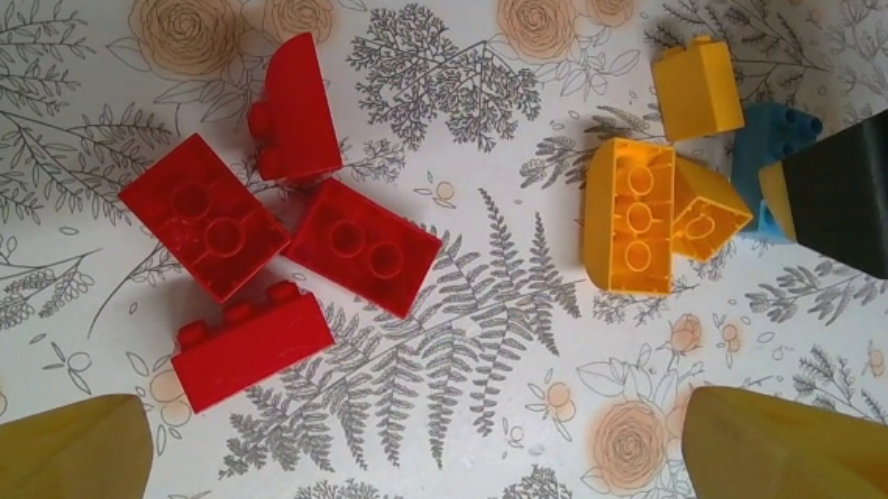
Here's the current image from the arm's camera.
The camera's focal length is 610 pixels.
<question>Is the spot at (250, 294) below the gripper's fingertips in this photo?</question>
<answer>No</answer>
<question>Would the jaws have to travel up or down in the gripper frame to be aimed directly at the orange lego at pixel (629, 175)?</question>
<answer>down</answer>
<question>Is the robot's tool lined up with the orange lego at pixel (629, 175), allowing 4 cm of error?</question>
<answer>No</answer>
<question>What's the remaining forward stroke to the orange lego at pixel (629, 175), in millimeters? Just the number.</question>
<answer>165</answer>
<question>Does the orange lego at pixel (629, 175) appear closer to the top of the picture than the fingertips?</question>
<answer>Yes</answer>
